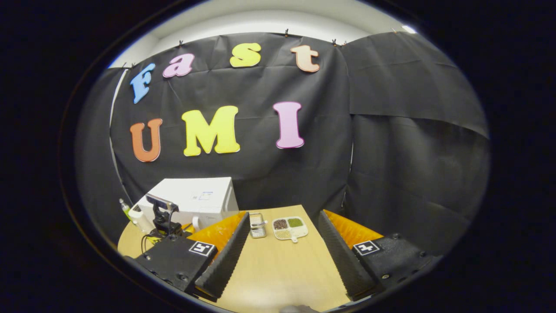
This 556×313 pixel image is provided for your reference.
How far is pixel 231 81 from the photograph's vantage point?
65.4 cm

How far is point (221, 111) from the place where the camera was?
0.70m

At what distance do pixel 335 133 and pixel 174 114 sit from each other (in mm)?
1013

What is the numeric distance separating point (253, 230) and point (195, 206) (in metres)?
0.30

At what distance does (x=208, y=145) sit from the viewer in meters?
0.73

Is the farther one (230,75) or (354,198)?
(354,198)

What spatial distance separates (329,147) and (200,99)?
86.5cm

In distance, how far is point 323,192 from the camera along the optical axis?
3.078 feet

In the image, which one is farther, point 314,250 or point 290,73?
point 290,73

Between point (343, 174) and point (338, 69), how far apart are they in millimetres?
858

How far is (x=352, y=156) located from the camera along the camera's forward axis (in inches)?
34.93

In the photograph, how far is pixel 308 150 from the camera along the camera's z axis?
2.739ft

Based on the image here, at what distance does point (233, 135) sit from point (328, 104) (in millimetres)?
625

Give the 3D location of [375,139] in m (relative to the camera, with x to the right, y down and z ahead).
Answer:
(0.555, -0.130, 0.654)

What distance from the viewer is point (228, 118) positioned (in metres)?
0.72

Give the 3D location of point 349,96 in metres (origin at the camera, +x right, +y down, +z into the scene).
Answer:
(0.476, -0.488, 0.763)

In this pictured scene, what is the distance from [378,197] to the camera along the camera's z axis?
652mm

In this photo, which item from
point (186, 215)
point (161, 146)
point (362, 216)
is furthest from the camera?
point (362, 216)

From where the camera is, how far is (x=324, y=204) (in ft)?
3.19

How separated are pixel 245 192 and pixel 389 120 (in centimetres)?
97.7

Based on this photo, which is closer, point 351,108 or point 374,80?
point 374,80

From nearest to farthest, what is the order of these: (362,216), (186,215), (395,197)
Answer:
(186,215) < (395,197) < (362,216)

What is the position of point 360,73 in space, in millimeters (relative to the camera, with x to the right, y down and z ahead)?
(518, -624, 608)
